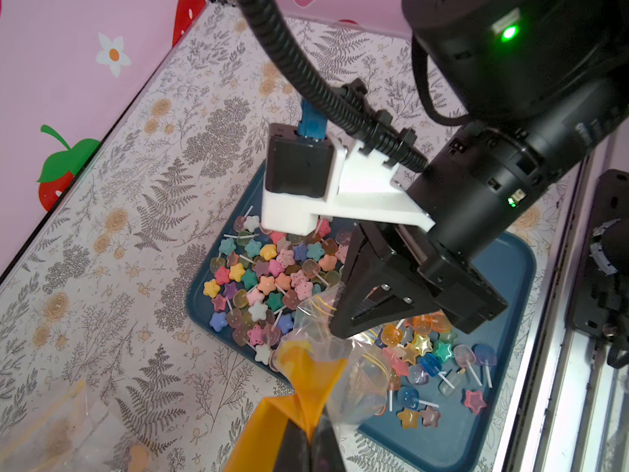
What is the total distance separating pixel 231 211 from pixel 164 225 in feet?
0.359

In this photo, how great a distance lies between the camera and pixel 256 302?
353 millimetres

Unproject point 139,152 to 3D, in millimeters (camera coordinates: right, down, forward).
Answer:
(-308, -137, 501)

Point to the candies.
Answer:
(267, 273)

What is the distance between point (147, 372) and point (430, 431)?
35.1cm

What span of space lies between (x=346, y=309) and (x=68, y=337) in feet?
1.456

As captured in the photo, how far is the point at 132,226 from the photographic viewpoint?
17.70 inches

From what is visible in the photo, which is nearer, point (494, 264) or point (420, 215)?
point (420, 215)

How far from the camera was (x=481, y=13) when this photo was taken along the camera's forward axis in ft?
0.331

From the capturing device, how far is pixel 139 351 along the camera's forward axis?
379mm

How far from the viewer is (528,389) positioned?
301 millimetres

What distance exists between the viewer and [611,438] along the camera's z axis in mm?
271

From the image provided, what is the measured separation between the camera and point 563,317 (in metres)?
0.315

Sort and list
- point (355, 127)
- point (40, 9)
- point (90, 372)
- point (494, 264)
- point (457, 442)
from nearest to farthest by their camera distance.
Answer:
point (355, 127), point (457, 442), point (494, 264), point (90, 372), point (40, 9)

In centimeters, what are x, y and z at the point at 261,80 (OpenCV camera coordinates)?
(-9.4, -25.6, 50.9)

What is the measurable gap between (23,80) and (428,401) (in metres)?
0.678

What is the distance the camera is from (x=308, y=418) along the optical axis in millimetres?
79

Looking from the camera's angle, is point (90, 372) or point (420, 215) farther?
point (90, 372)
